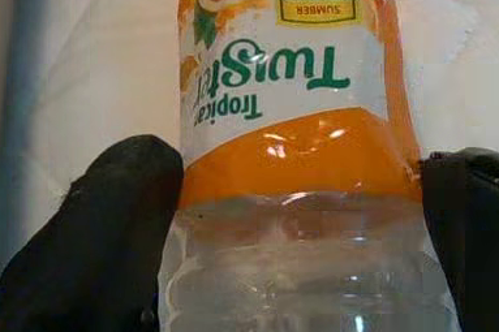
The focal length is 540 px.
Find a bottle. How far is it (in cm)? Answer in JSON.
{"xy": [313, 324], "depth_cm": 9.1}
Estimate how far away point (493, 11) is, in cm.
14.3
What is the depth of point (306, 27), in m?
0.100
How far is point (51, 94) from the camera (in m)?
0.172
